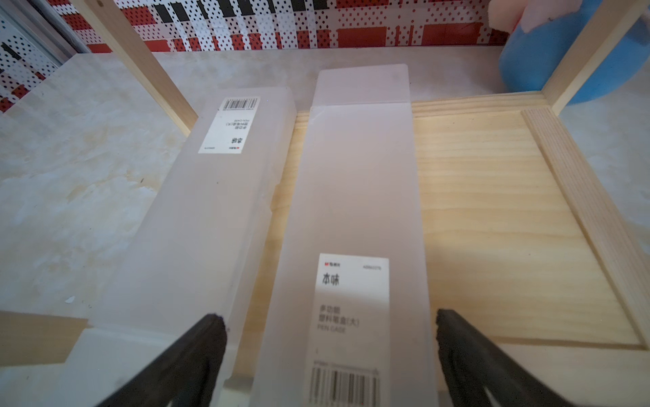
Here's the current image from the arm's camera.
the neighbour case near (x=217, y=197) left-right relation to gripper = left
Vertical direction from the tool axis to the neighbour case near (x=217, y=197) in wrist view = up
